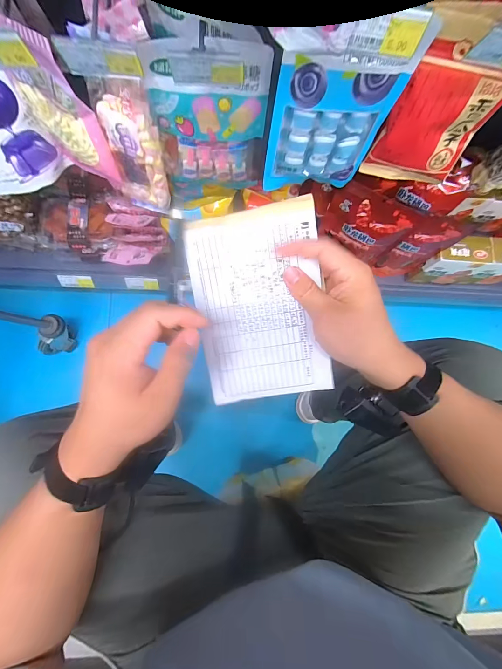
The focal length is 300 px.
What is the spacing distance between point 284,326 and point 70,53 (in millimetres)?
380

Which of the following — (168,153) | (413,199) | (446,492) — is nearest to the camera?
(446,492)

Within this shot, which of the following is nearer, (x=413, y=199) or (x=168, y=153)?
(x=168, y=153)

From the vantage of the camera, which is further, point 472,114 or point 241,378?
point 472,114

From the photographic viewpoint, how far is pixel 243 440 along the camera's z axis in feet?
2.988

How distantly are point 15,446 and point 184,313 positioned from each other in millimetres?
315

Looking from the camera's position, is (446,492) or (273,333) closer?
(273,333)

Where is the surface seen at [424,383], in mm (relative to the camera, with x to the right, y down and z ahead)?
(164, 47, 281)

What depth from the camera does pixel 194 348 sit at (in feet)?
0.826

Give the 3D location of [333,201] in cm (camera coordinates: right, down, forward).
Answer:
(17.7, -28.4, 64.3)

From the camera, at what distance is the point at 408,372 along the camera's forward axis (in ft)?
0.909

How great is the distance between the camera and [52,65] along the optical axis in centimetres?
36.9

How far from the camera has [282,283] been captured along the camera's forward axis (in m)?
0.308

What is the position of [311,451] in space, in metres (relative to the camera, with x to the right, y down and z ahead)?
(0.182, 0.355, 0.900)

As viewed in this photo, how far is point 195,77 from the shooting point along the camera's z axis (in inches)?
14.16

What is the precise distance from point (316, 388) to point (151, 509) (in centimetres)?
29.2

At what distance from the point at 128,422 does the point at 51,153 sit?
54.6cm

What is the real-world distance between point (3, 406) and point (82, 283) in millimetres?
745

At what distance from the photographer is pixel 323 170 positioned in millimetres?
525

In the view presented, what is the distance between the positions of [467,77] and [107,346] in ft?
1.742

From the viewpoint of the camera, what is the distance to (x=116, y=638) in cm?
34.3

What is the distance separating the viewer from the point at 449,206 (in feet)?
2.213

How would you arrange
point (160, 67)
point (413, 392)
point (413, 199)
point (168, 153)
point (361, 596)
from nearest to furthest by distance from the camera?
point (413, 392) < point (361, 596) < point (160, 67) < point (168, 153) < point (413, 199)
